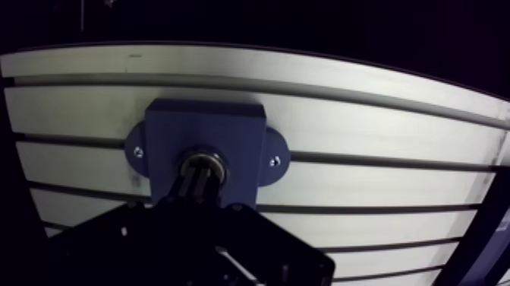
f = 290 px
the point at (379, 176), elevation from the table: 0mm
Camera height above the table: 189mm
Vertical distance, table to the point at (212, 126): 25mm
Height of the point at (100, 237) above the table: 108mm
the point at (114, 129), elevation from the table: 0mm
